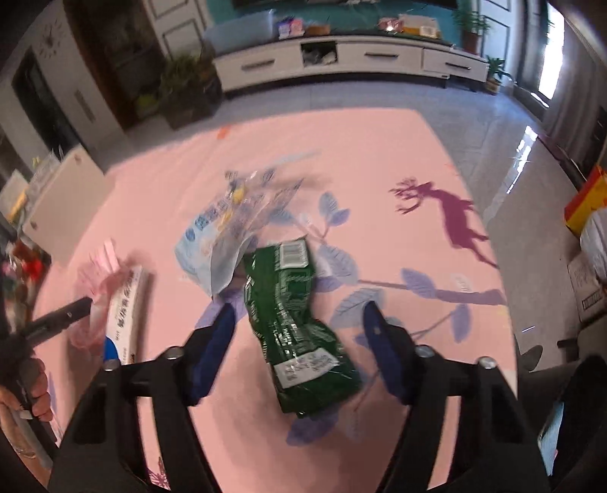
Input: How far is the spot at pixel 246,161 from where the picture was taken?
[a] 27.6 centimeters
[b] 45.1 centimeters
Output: [a] 27.6 centimeters
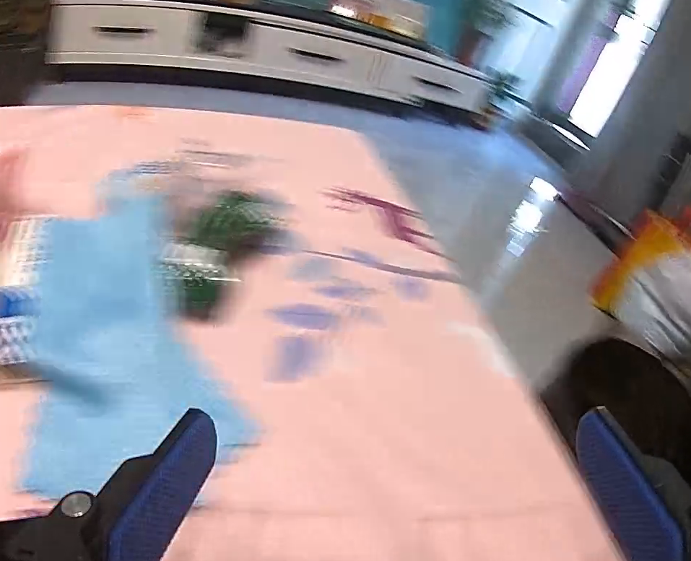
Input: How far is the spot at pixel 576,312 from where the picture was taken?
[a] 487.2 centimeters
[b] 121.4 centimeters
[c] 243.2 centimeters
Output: [b] 121.4 centimeters
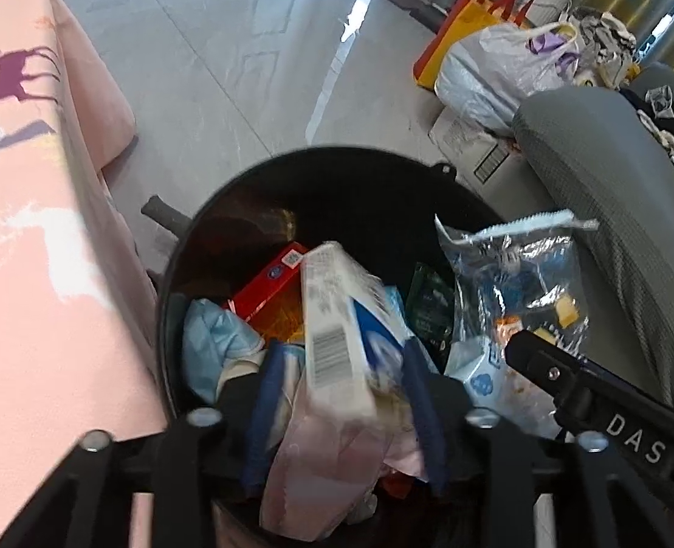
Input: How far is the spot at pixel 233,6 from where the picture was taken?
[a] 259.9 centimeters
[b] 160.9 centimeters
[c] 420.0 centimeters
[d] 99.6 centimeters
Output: [d] 99.6 centimeters
